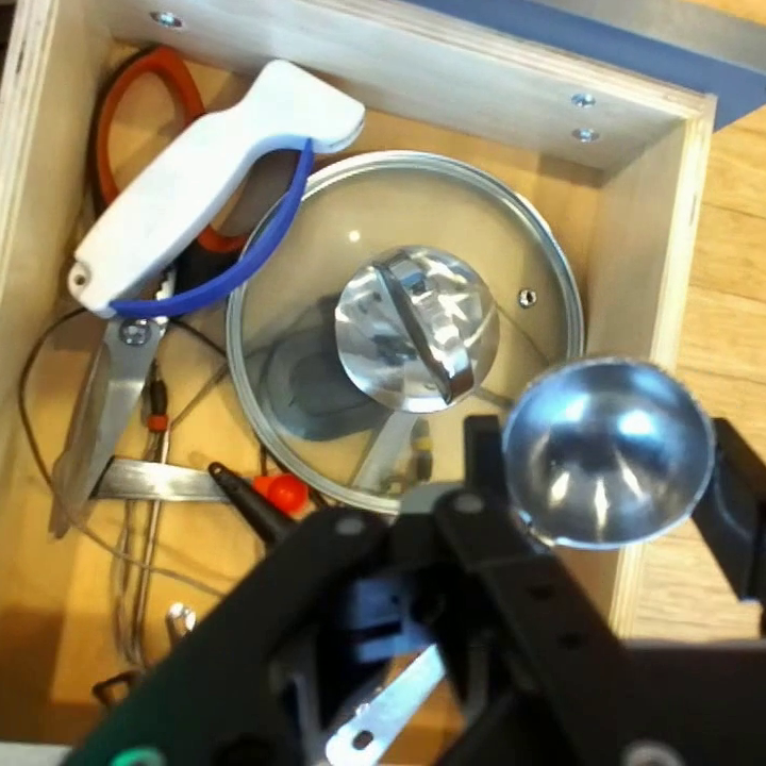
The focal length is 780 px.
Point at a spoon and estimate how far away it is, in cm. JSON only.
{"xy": [606, 446], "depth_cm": 15.6}
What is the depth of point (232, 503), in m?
0.355
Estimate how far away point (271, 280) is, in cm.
36.2
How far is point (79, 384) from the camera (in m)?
0.350
